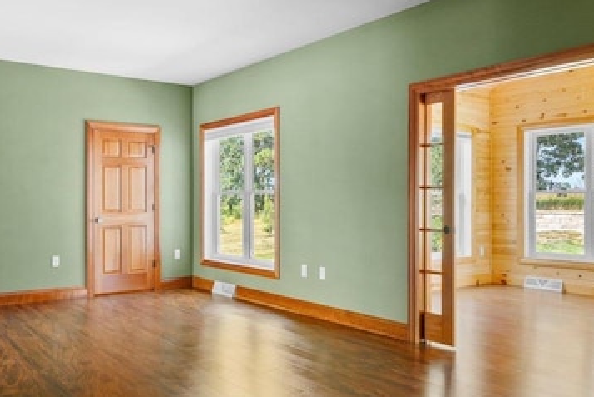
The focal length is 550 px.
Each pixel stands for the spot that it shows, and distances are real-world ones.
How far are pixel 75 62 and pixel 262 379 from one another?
4.22 metres

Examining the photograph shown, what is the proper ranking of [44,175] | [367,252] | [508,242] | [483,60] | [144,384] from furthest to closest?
1. [508,242]
2. [44,175]
3. [367,252]
4. [483,60]
5. [144,384]

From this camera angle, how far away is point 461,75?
4.23m

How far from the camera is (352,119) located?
5.08 meters

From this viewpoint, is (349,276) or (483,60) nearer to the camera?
(483,60)

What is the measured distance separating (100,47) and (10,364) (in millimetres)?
3178

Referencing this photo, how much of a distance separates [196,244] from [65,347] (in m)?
3.13

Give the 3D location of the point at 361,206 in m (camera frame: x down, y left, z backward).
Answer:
(0.07, -0.55, -4.98)

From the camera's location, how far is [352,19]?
4821 mm

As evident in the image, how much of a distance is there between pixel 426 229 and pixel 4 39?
13.7 ft

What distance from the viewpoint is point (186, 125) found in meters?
7.11

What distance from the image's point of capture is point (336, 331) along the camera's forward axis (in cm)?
481

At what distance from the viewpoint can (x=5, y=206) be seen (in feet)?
18.3

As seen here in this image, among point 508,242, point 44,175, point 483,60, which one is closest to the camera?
point 483,60

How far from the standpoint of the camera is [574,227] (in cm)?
742

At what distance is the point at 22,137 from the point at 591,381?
5567 millimetres

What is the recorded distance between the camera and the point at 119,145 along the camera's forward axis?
649 cm

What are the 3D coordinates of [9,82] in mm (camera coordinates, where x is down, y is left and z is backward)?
(-1263, 3132, -5649)

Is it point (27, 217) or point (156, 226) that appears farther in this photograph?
point (156, 226)

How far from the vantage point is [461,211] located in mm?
7950

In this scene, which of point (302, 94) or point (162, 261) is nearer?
point (302, 94)

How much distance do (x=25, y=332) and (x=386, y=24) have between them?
4.04m

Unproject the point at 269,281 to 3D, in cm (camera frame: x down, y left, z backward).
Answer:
(90, 32, -595)
